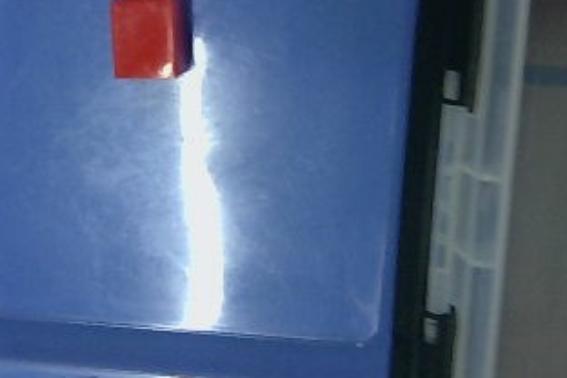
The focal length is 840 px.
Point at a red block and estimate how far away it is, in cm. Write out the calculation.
Pixel: (148, 17)
Endpoints: (111, 17), (186, 17)
Size in the image = 186 - 111 = 75 px
Physical size ≈ 3.5 cm
Distance from the camera = focal length × physical size / size in the image = 840 × 3.5 / 75 = 39.2 cm
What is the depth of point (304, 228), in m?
0.44
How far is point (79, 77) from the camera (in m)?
0.43
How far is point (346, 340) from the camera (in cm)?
44.7
